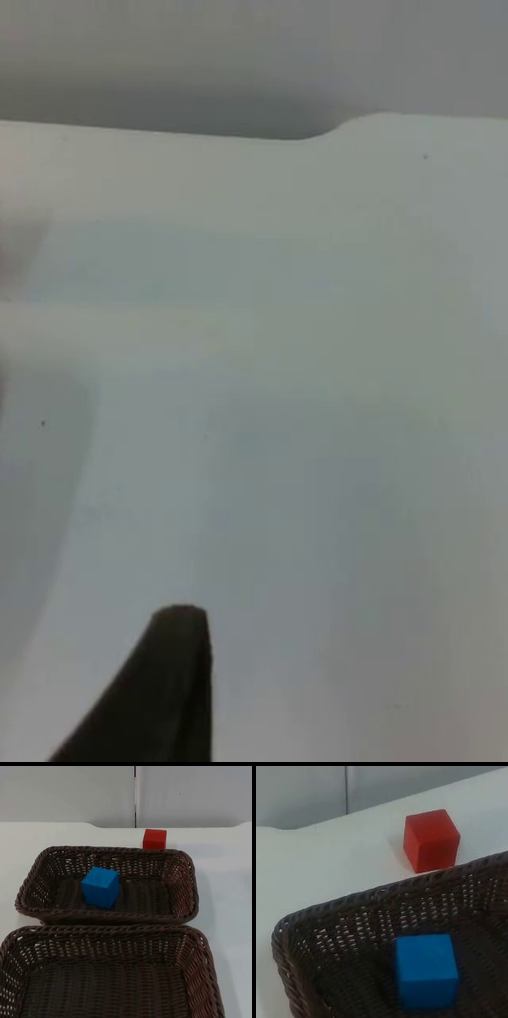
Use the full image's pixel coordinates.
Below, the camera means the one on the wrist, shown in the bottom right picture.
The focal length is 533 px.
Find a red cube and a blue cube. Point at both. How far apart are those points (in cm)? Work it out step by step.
Red cube: at (431, 840), depth ≈ 60.2 cm
Blue cube: at (426, 970), depth ≈ 46.8 cm
Difference in the image plane ≈ 14.2 cm
Depth difference = 60.2 − 46.8 = 13.4 cm
Straight-line distance = √(difference in the image plane² + depth difference²) = √(14.2² + 13.4²) = 19.5 cm
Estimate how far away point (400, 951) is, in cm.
48.2
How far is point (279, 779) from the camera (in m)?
0.667
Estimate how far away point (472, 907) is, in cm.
56.5
